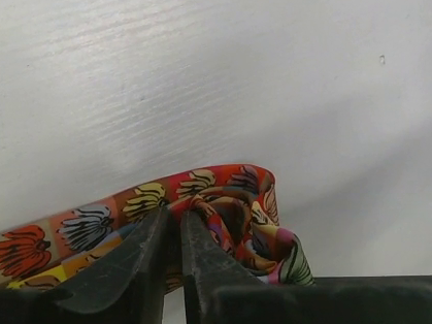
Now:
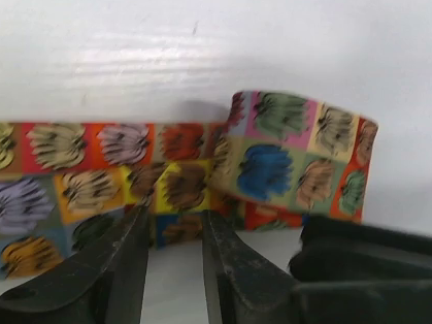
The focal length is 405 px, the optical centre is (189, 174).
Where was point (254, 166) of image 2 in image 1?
moved
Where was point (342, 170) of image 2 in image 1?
moved
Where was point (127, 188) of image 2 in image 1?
moved
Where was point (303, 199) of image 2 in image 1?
moved
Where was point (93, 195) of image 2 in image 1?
moved
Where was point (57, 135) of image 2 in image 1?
moved
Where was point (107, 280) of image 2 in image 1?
on the gripper
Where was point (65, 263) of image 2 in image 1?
on the gripper
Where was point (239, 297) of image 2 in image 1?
on the gripper
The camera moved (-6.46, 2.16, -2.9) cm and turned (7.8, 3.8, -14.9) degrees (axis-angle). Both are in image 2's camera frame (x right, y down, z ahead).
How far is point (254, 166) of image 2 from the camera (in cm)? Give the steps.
Match in image 1: it moved, so can't triangulate
Depth ≈ 13.1 cm
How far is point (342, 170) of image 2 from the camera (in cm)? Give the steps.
Match in image 1: it moved, so can't triangulate
Depth ≈ 14.0 cm
